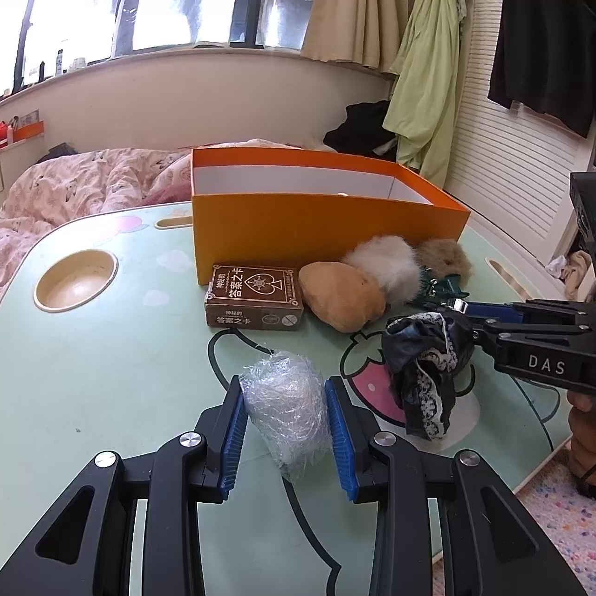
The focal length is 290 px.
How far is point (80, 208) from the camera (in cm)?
58.0
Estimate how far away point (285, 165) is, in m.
0.262
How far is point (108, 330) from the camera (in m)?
0.155
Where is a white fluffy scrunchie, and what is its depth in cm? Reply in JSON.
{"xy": [384, 265], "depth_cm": 18.2}
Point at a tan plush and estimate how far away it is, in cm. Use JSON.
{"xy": [342, 295], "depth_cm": 16.3}
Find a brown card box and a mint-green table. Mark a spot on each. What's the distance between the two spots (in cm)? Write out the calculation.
Brown card box: pixel (254, 298), depth: about 16.1 cm
Mint-green table: pixel (100, 373), depth: about 13.3 cm
Gap across the image: about 9.5 cm
Depth gap = 16.1 - 13.3 = 2.8 cm
Straight-line distance = sqrt(gap across the image^2 + depth gap^2) = sqrt(9.5^2 + 2.8^2) = 9.9 cm
